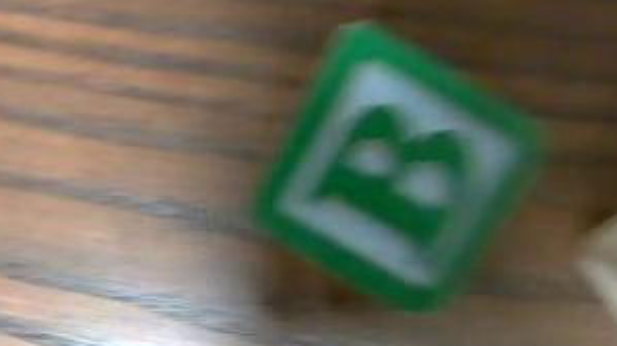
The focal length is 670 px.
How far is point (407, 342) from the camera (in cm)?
12.3
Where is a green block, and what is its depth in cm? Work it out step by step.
Pixel: (407, 165)
Opposite edges: (331, 270), (455, 73)
Size in the image = √((455 - 331)² + (270 - 73)²) = 233 px
Actual size ≈ 3.1 cm
Depth = focal length × actual size / size in the image = 670 × 3.1 / 233 = 8.9 cm
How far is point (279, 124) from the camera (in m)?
0.119
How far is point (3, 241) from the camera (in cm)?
12.7
